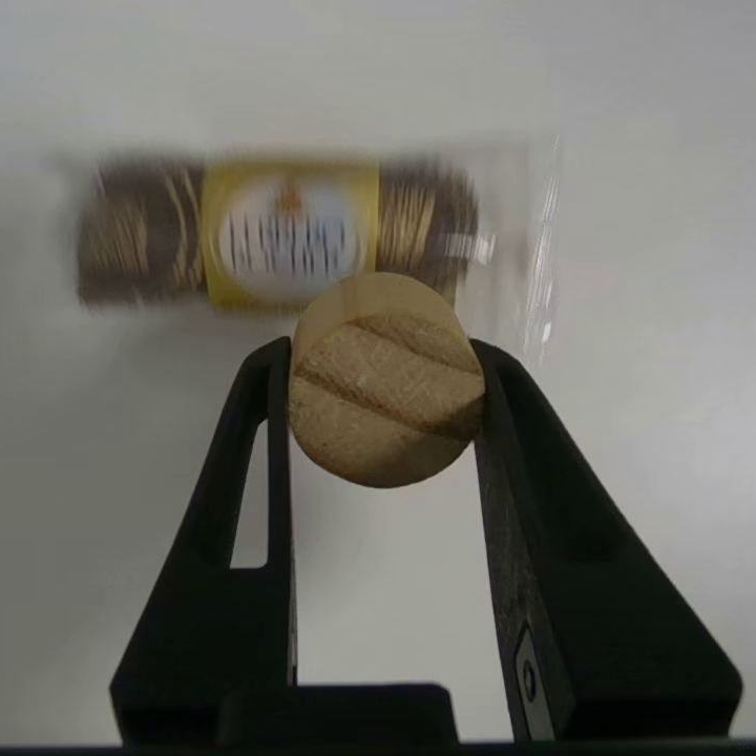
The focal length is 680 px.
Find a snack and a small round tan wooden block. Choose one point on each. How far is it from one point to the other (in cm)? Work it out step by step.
Snack: at (284, 222), depth ≈ 16.3 cm
Small round tan wooden block: at (385, 380), depth ≈ 11.0 cm
Offset across the image ≈ 4.2 cm
Depth offset = 16.3 - 11.0 = 5.3 cm
Total distance = √(offset across the image² + depth offset²) = √(4.2² + 5.3²) = 6.8 cm
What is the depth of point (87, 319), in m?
0.202
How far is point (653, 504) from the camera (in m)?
0.190
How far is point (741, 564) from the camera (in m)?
0.188
